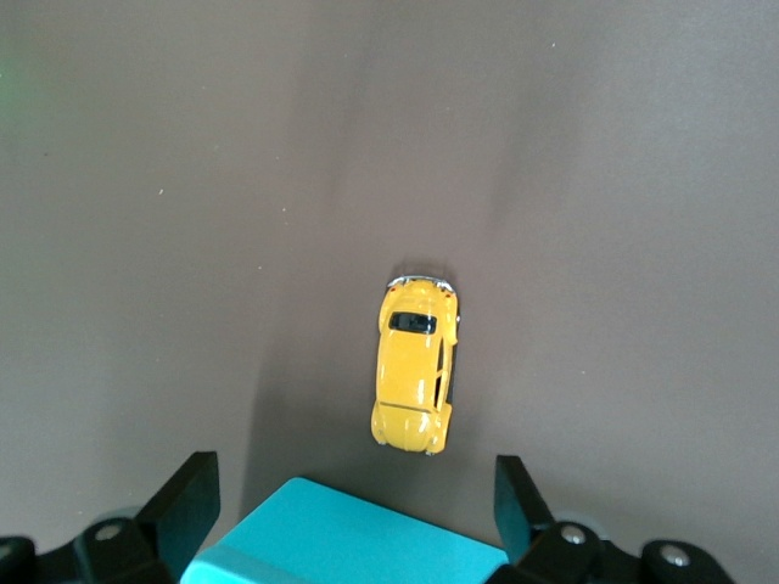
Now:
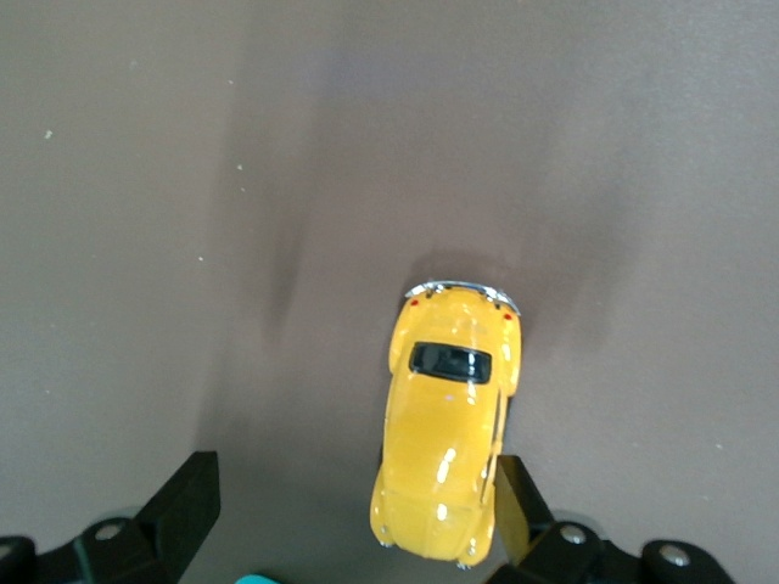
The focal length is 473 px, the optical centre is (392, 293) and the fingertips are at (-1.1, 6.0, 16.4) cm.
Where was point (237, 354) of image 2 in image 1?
[283, 332]
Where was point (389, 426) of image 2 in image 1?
[379, 366]
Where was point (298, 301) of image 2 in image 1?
[322, 294]
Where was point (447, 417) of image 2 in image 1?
[412, 356]
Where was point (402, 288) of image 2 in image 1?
[386, 282]
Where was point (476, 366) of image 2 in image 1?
[430, 326]
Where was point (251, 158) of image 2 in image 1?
[291, 202]
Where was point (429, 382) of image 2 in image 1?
[401, 335]
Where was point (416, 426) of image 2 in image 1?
[395, 363]
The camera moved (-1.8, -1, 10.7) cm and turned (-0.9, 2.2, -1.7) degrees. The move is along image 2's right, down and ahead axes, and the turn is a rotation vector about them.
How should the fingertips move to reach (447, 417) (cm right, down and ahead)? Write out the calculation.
Same point in image 1: (412, 356)
Lens distortion: small
With the camera's turn undone = (412, 356) rotated by (0.9, -2.2, 1.7) degrees = (392, 349)
Disparity in y = 349 − 417 = -68 px
Pixels from centre = 349 − 293 = 56 px
Depth = (focal length × move down − pixels from centre × move ahead) / disparity = (473 × (-1) − 56 × 10.7) / (-68) = (-473 − 599.2) / (-68) = -1072.2 / (-68) = 15.8 cm
Right of the camera = (x − centre x) × depth / focal length = (447 − 392) × 15.8 / 473 = 1.8 cm
Down from the camera = (y − centre y) × depth / focal length = (417 − 293) × 15.8 / 473 = 4.1 cm
Offset = (right, down, depth) − fingertips = (1.8, 4.1, 15.8) − (-1.1, 6.0, 16.4) = (2.9, -1.9, -0.6) cm
Between the fingers? no
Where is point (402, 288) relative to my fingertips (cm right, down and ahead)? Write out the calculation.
Same point in image 1: (386, 282)
Lens distortion: small
With the camera's turn undone = (386, 282) rotated by (0.9, -2.2, 1.7) degrees = (368, 274)
Disparity in x = 368 − 402 = -34 px
Pixels from centre = 368 − 392 = -24 px
Depth = (focal length × move right − pixels from centre × move ahead) / disparity = (473 × (-1.8) − (-24) × 10.7) / (-34) = (-851.4 − (-256.8)) / (-34) = -594.6 / (-34) = 17.5 cm
Right of the camera = (x − centre x) × depth / focal length = (402 − 392) × 17.5 / 473 = 0.4 cm
Down from the camera = (y − centre y) × depth / focal length = (288 − 293) × 17.5 / 473 = -0.2 cm
Offset = (right, down, depth) − fingertips = (0.4, -0.2, 17.5) − (-1.1, 6.0, 16.4) = (1.5, -6.2, 1.1) cm
Between the fingers? no
